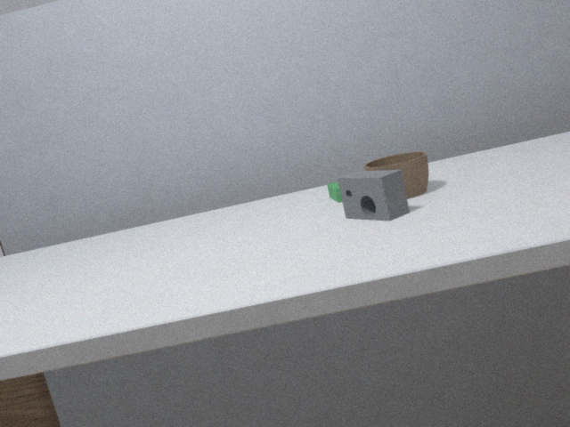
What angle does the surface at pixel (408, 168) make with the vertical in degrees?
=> 2°.
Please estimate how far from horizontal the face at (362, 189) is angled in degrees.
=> 90°.
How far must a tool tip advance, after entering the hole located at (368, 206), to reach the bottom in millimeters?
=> 22 mm.
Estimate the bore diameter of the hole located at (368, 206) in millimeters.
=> 32 mm.
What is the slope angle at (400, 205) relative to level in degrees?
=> 90°.
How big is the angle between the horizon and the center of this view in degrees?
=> 11°.
